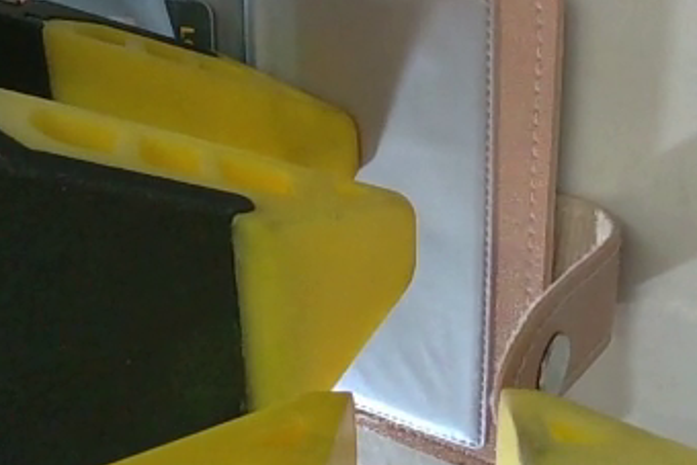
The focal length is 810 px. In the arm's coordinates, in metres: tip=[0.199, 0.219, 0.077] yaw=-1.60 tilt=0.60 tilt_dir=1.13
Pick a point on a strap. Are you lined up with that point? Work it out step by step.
Strap: pixel (575, 308)
Where the gripper would land if it went straight down: (539, 326)
Gap right in the picture ≈ 0.001 m
Gap up in the picture ≈ 0.000 m
Picture right, in the arm's axes = (cos(yaw), sin(yaw)) = (cos(-1.60), sin(-1.60)) = (-0.029, -1.000)
Picture up, in the arm's axes = (-sin(yaw), cos(yaw)) = (1.000, -0.029)
Move = gap right × picture right + gap up × picture up = 0.001 × (-0.029, -1.000) + 0.000 × (1.000, -0.029) = (0.000, -0.001) m
New position = tip + move = (0.199, 0.219) + (0.000, -0.001) = (0.199, 0.218) m
Distance to move = √(0.000² + (-0.001)²) = 0.001 m
Lined up (within 0.02 m)? 0.001 < 0.02, so yes
